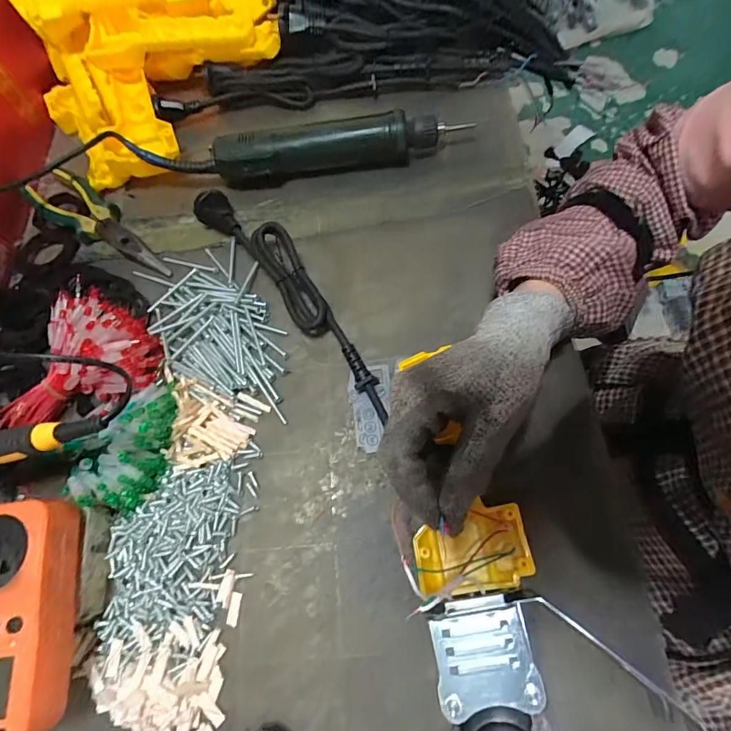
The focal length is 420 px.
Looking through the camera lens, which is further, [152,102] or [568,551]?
[152,102]

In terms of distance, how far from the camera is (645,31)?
141.3cm

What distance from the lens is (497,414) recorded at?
0.754ft

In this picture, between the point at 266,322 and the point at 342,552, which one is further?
the point at 266,322

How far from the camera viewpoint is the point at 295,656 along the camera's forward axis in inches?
10.84

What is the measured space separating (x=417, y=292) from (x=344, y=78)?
260mm

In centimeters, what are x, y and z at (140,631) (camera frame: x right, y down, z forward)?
(-15.0, 17.7, 28.2)

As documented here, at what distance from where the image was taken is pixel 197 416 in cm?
32.8

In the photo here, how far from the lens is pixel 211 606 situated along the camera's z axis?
0.289 meters

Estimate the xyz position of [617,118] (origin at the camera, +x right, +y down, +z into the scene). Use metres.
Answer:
(0.803, -0.785, 1.352)

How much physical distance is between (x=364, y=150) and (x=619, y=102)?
54.64 inches

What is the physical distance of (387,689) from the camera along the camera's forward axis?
26.5 centimetres

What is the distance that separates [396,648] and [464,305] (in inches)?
10.12

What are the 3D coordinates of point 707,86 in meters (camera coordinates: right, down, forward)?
(1.105, -0.902, 1.373)

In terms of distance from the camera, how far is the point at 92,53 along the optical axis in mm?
445

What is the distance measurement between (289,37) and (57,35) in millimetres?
232

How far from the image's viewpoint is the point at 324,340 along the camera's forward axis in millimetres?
355

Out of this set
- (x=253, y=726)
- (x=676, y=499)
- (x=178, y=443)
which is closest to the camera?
(x=253, y=726)

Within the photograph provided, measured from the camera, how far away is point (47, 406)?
13.48 inches

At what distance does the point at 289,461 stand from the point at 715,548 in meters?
0.351

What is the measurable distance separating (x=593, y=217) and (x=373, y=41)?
12.06 inches

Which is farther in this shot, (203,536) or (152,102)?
(152,102)

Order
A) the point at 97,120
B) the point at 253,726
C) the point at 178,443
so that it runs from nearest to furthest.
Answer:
the point at 253,726, the point at 178,443, the point at 97,120
